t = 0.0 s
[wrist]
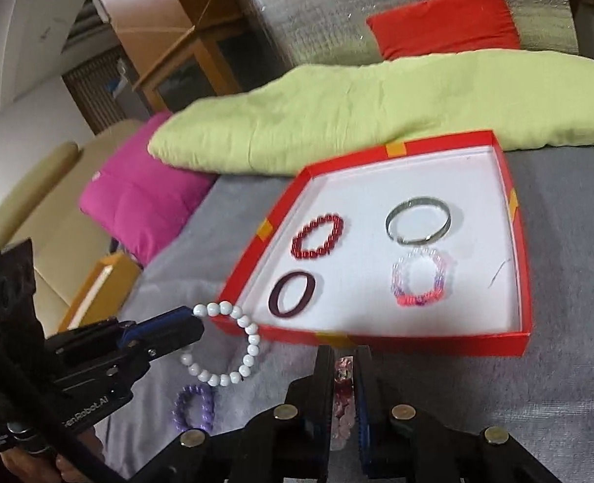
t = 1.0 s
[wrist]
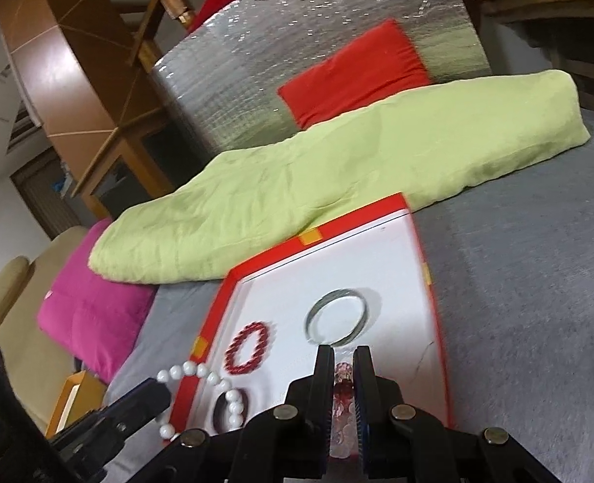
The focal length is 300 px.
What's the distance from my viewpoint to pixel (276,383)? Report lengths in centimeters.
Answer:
24.4 centimeters
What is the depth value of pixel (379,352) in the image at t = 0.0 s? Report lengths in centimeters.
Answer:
19.2 centimeters
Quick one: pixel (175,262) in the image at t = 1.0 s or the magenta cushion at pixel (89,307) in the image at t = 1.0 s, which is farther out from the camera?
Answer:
the magenta cushion at pixel (89,307) in the image at t = 1.0 s
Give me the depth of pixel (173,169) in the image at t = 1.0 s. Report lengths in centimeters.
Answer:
98.5 centimeters
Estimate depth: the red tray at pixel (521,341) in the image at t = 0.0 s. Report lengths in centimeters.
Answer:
12.7 centimeters
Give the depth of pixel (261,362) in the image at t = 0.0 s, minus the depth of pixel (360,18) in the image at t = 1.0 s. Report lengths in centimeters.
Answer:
-43.7 centimeters
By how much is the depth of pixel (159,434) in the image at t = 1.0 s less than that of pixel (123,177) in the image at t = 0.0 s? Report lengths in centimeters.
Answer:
33.3 centimeters
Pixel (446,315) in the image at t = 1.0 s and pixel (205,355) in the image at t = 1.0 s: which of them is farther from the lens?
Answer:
pixel (205,355) in the image at t = 1.0 s
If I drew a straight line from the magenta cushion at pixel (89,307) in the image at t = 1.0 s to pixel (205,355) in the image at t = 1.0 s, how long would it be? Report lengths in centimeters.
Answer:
40.5 centimeters
